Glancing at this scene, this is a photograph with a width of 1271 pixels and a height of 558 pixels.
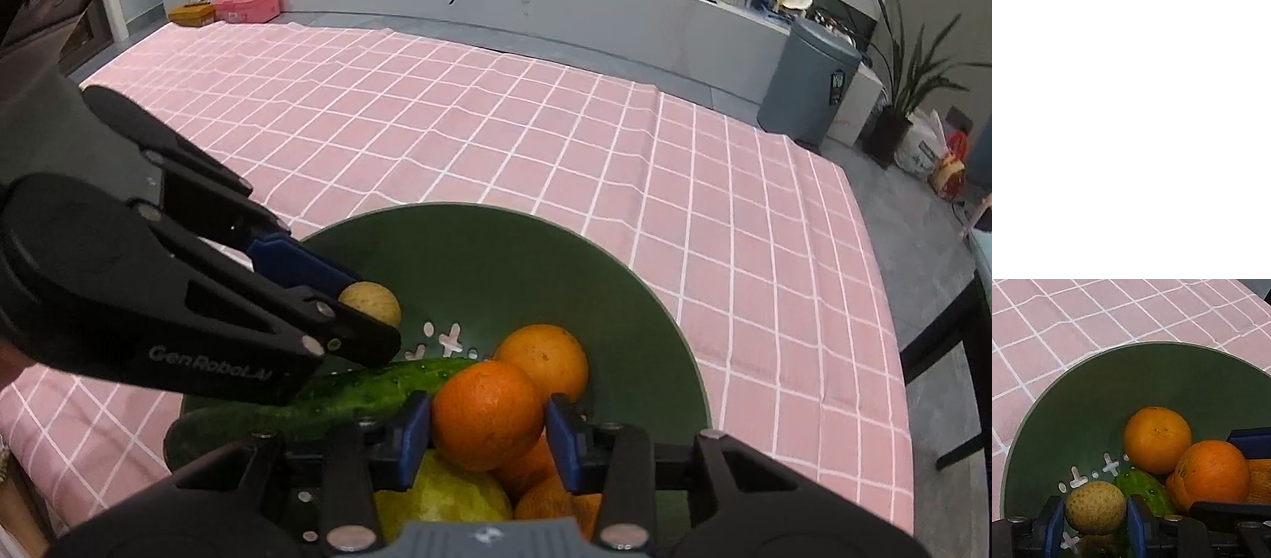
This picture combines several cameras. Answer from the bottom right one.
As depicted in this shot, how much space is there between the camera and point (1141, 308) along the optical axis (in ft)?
1.173

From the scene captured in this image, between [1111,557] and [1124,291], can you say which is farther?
[1124,291]

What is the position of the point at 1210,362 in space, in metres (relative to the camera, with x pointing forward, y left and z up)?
(0.222, -0.051, 0.036)

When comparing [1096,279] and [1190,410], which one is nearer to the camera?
[1190,410]

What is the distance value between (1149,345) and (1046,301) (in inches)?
6.82

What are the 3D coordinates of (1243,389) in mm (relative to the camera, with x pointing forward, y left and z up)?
(228, -75, 19)

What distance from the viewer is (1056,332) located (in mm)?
311

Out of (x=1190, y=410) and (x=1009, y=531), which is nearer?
(x=1009, y=531)

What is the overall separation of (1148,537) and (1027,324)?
0.842 feet

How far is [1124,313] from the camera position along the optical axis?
346 mm

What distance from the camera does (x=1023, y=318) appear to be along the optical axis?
0.314 metres

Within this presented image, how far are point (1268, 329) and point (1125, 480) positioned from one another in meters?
0.288

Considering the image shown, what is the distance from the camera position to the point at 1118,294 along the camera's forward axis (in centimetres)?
36.3

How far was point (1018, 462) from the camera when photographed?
0.156 meters

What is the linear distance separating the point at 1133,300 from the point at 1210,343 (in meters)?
0.093

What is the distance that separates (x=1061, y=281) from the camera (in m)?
0.358

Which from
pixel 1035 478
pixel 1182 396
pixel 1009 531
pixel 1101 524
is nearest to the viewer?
pixel 1009 531

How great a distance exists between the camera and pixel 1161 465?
0.218m

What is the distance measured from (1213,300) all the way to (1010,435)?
28.3cm

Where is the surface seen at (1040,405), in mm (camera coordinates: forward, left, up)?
(169, 44, 6)

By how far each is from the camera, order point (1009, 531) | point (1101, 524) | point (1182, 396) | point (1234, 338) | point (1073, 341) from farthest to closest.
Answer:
point (1234, 338) > point (1073, 341) > point (1182, 396) > point (1101, 524) > point (1009, 531)

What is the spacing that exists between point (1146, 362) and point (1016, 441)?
9.7cm

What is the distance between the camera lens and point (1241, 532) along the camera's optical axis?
0.338 feet
